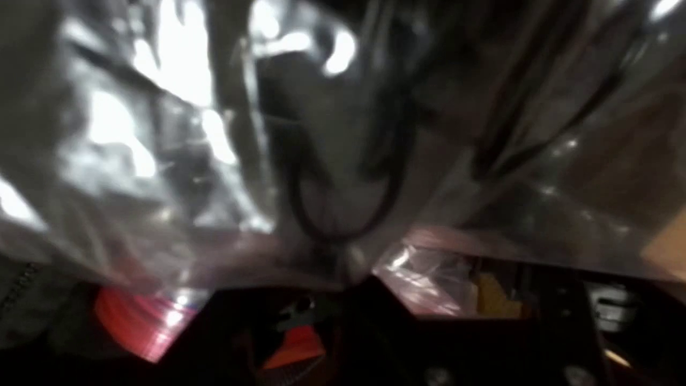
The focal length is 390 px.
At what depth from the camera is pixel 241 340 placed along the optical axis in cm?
8.9

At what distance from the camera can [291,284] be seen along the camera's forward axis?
116 mm

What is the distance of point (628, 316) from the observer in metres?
0.115
